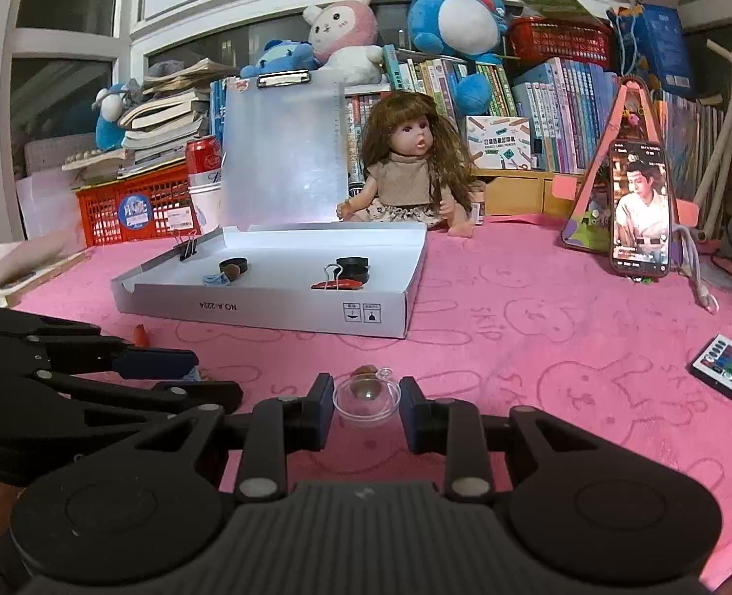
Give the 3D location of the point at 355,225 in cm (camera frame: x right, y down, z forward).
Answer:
(-1.3, -9.3, 46.6)

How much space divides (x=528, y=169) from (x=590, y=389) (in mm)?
510

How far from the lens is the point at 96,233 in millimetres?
690

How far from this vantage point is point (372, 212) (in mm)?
579

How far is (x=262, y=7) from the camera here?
2.162 feet

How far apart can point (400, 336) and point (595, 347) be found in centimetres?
14.7

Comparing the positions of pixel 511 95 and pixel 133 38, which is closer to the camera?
pixel 511 95

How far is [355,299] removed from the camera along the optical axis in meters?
0.251

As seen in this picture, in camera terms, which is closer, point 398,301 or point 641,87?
point 398,301

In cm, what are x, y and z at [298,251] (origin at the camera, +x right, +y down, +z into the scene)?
(-8.7, -6.0, 46.4)

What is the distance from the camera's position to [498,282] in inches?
13.81

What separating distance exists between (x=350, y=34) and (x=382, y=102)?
0.255 m

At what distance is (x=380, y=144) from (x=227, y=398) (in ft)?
1.507

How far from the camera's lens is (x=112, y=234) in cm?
68.4

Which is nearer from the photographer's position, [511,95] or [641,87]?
[641,87]

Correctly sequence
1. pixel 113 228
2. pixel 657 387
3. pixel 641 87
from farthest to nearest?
pixel 113 228 > pixel 641 87 > pixel 657 387

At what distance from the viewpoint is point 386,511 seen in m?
0.051

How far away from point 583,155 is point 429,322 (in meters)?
0.562

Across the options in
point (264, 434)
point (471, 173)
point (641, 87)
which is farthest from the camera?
point (471, 173)

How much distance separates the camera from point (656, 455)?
130 mm

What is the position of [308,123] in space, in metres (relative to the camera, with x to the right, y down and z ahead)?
(-0.101, -0.305, 0.584)

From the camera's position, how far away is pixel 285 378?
222 mm

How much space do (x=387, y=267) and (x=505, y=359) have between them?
0.629 feet
